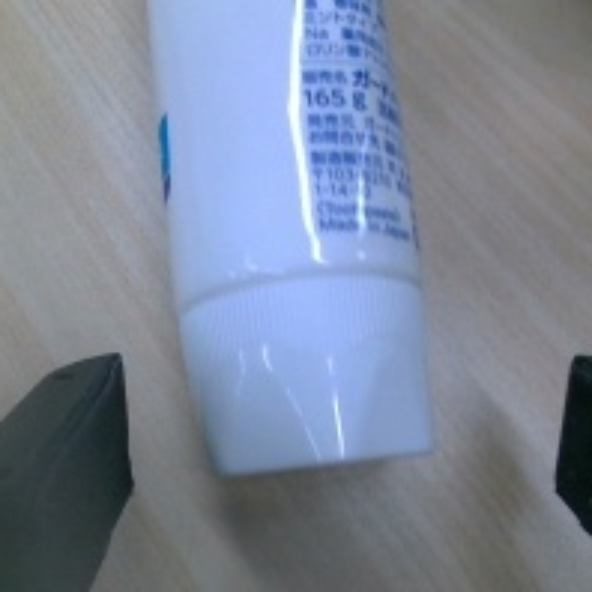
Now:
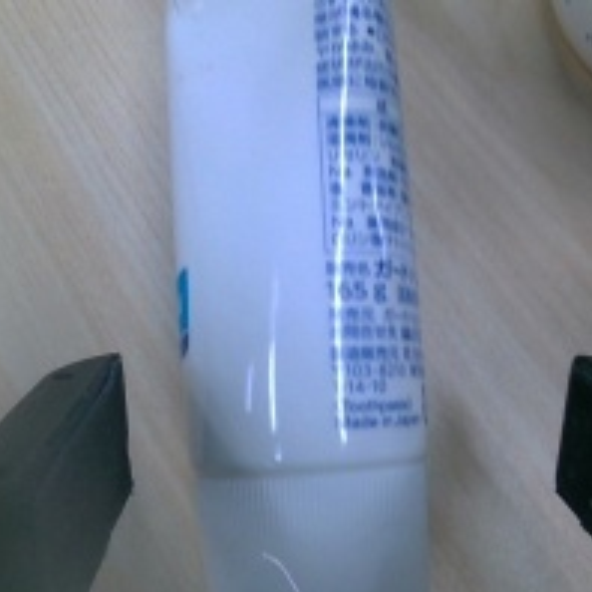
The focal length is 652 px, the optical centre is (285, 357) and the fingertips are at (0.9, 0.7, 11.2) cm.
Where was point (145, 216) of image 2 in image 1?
[130, 111]
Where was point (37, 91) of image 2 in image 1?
[22, 3]
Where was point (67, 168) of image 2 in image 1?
[53, 72]
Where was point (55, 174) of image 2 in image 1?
[41, 79]
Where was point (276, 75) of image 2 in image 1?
out of view
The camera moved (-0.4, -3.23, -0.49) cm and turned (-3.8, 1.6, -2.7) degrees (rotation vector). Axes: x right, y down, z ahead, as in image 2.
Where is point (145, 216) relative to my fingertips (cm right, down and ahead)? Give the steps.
Same point in image 1: (130, 111)
Lens distortion: small
With the camera's turn undone = (130, 111) rotated by (3.8, -1.6, 2.7) degrees = (119, 51)
Disparity in y = 51 − 216 = -165 px
Pixels from centre = 51 − 357 = -306 px
Depth = (focal length × move down − pixels from centre × move ahead) / disparity = (652 × (-3.23) − (-306) × (-0.49)) / (-165) = (-2105.96 − 149.94) / (-165) = -2255.9 / (-165) = 13.7 cm
Right of the camera = (x − centre x) × depth / focal length = (145 − 285) × 13.7 / 652 = -2.9 cm
Down from the camera = (y − centre y) × depth / focal length = (216 − 357) × 13.7 / 652 = -3.0 cm
Offset = (right, down, depth) − fingertips = (-2.9, -3.0, 13.7) − (0.9, 0.7, 11.2) = (-3.8, -3.7, 2.5) cm
Between the fingers? no
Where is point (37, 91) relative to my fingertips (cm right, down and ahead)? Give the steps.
Same point in image 1: (22, 3)
Lens distortion: small
With the camera's turn undone = (22, 3) rotated by (3.8, -1.6, 2.7) degrees = (8, -73)
Disparity in y = -73 − 91 = -164 px
Pixels from centre = -73 − 357 = -430 px
Depth = (focal length × move down − pixels from centre × move ahead) / disparity = (652 × (-3.23) − (-430) × (-0.49)) / (-164) = (-2105.96 − 210.7) / (-164) = -2316.66 / (-164) = 14.1 cm
Right of the camera = (x − centre x) × depth / focal length = (37 − 285) × 14.1 / 652 = -5.4 cm
Down from the camera = (y − centre y) × depth / focal length = (91 − 357) × 14.1 / 652 = -5.8 cm
Offset = (right, down, depth) − fingertips = (-5.4, -5.8, 14.1) − (0.9, 0.7, 11.2) = (-6.3, -6.5, 2.9) cm
Between the fingers? no
